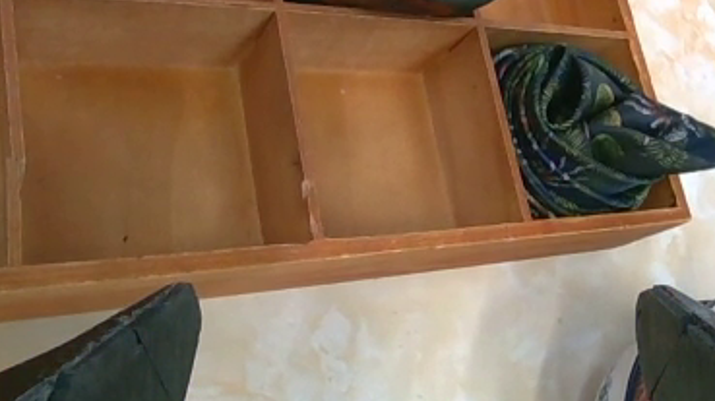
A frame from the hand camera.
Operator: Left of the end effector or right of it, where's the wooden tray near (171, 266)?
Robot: Left
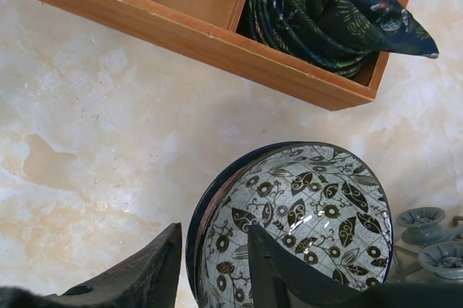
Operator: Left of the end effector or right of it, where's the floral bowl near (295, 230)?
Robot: Right
